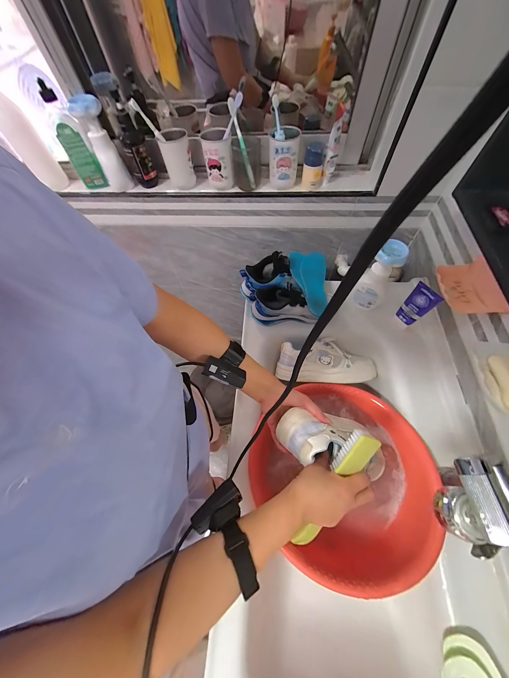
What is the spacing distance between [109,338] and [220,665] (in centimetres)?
60.1

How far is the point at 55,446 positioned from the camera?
177 millimetres

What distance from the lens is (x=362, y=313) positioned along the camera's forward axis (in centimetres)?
65.8

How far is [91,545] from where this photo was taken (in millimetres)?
187

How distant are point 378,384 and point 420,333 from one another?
0.17 m

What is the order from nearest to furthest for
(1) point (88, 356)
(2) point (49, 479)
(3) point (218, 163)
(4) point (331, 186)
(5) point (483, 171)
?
1. (2) point (49, 479)
2. (1) point (88, 356)
3. (5) point (483, 171)
4. (3) point (218, 163)
5. (4) point (331, 186)

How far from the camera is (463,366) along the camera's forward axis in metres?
0.55

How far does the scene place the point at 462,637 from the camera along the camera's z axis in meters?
0.36

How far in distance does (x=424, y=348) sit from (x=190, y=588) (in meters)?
0.65

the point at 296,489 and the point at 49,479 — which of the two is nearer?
the point at 49,479

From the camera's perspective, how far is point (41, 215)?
0.18 metres

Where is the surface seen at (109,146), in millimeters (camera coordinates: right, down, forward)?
(-376, -500, 618)

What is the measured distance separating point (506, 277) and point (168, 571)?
63.4 centimetres

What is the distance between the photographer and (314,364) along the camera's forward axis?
59.2 cm

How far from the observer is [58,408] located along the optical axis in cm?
18.3

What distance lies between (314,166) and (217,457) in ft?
4.29

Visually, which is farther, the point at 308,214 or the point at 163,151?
the point at 308,214

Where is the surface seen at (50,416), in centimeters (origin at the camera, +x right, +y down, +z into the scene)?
(-15.1, 5.7, 17.6)

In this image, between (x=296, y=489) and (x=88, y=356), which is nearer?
(x=88, y=356)

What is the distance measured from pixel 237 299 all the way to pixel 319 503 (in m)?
0.87

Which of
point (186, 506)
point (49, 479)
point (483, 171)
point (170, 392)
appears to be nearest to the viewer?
point (49, 479)

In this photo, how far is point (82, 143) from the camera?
24.35 inches

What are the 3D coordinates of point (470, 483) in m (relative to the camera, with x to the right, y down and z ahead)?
(0.210, 0.141, 0.232)
